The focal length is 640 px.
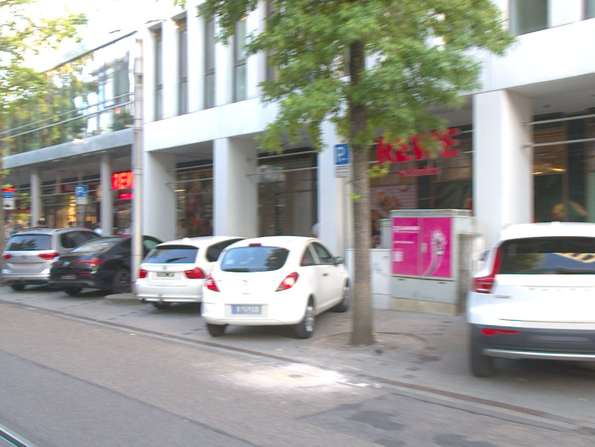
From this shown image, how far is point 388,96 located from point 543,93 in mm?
4730

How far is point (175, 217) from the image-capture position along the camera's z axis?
67.8 ft

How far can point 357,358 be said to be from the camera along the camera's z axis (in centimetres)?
831

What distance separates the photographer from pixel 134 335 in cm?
1031

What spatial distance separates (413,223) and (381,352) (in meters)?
3.67

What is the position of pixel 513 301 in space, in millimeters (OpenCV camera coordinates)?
(2210, 762, 6569)

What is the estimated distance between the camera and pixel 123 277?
15559 millimetres

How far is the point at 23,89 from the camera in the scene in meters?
20.7

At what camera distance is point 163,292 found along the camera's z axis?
12484 millimetres

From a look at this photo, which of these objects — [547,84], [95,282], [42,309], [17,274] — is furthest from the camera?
[17,274]

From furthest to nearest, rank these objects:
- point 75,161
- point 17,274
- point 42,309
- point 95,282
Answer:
point 75,161 → point 17,274 → point 95,282 → point 42,309

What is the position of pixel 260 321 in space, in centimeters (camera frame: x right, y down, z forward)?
(-54, 138, 950)

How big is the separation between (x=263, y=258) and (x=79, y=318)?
14.8 feet

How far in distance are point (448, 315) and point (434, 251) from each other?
1.11 metres

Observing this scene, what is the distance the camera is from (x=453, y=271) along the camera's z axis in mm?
11323

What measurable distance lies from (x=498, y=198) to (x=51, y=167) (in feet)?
72.4

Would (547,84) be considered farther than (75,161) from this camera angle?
No

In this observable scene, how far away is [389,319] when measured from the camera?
11018 mm

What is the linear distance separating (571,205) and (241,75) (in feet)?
29.5

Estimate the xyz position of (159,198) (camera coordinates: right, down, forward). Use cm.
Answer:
(-436, -74, 2031)

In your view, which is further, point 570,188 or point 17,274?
point 17,274

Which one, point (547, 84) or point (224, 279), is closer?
point (224, 279)

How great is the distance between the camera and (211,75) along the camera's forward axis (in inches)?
728
